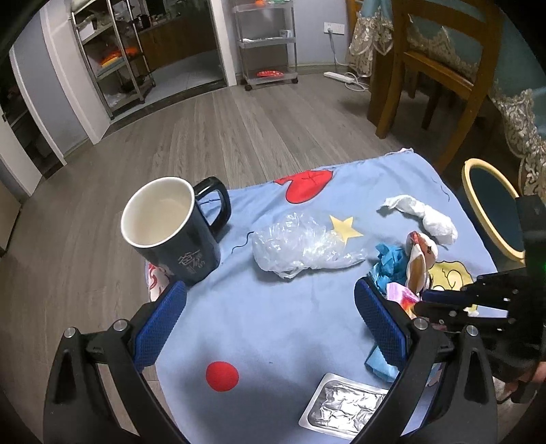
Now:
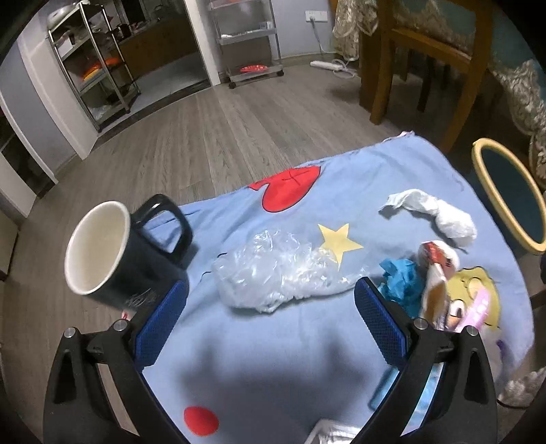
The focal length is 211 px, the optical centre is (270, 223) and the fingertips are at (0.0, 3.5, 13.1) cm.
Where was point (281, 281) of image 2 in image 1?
[303, 252]
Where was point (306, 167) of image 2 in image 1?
[321, 170]
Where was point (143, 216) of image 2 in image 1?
[201, 191]
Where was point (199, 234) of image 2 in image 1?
[232, 215]
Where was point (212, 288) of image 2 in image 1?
[244, 257]
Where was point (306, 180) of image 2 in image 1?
[320, 181]
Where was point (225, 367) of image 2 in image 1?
[249, 326]
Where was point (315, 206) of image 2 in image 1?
[327, 201]
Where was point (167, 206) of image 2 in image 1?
[218, 186]
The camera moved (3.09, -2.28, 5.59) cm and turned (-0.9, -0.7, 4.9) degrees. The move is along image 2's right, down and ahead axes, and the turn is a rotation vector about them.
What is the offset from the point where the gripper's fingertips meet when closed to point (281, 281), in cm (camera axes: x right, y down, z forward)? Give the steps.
In image 1: (303, 252)
Lens distortion: small
Without the rotation = (303, 252) rotated by (0.9, 0.7, -4.9) degrees = (308, 246)
Parallax in y = 246 - 281 = -35 px
Pixels from centre = 246 - 223 = 23 px
Depth = (focal length * move down - pixels from centre * move ahead) / parallax = (211 * (-2.28) - 23 * 5.59) / (-35) = (-481.08 - 128.57) / (-35) = -609.65 / (-35) = 17.4 cm
Right of the camera = (x - centre x) * depth / focal length = (281 - 270) * 17.4 / 211 = 0.9 cm
Down from the camera = (y - centre y) * depth / focal length = (281 - 223) * 17.4 / 211 = 4.8 cm
From the fingertips = (right, down, depth) - fingertips = (0.9, 4.8, 17.4) - (0.0, 3.5, 13.1) = (0.9, 1.3, 4.3) cm
Is that point where the fingertips would close? no
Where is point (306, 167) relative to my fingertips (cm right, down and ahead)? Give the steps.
In image 1: (321, 170)
Lens distortion: too large to triangulate
Estimated depth ~ 26.2 cm
Right of the camera ~ 4.6 cm
Down from the camera ~ -7.2 cm
From the fingertips = (right, down, depth) - fingertips = (4.6, -7.2, 26.2) - (0.0, 3.5, 13.1) = (4.6, -10.7, 13.1) cm
Is that point where the fingertips would close? no
